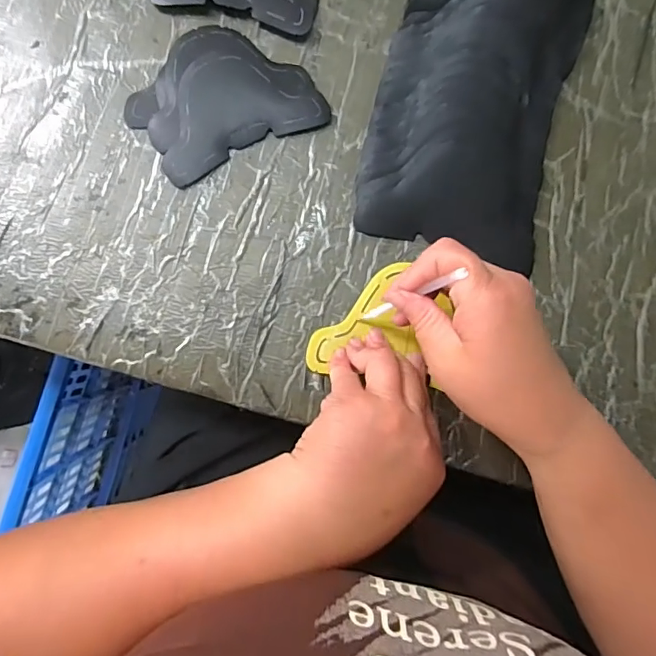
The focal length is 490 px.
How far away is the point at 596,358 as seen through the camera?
0.373 meters

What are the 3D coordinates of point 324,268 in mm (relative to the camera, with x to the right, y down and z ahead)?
(-4, -48, 360)

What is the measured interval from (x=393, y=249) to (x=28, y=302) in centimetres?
26.9

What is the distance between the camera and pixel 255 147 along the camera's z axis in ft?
1.179

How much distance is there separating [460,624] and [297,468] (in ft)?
0.341

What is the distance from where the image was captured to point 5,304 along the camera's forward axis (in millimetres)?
336

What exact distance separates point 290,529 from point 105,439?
24.08 inches

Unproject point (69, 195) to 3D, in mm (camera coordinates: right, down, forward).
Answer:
(-198, -103, 344)

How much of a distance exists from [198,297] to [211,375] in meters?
0.056

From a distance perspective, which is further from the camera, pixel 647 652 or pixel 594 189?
pixel 594 189

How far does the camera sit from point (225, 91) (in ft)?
1.141

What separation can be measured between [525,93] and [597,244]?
0.128 m

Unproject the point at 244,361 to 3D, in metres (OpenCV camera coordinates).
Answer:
(-0.061, 0.019, 0.351)

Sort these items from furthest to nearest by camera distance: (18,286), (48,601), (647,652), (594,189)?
(594,189)
(18,286)
(647,652)
(48,601)

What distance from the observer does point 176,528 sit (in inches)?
11.02

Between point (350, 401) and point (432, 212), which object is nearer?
point (350, 401)

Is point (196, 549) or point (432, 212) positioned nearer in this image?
point (196, 549)

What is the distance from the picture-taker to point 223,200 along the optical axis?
0.355 m

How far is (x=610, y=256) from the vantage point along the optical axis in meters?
0.378

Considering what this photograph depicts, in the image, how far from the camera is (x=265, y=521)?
277 mm

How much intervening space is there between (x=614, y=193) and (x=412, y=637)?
1.082ft

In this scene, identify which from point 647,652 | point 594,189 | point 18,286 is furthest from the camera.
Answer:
point 594,189

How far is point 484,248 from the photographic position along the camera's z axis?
36.7 cm
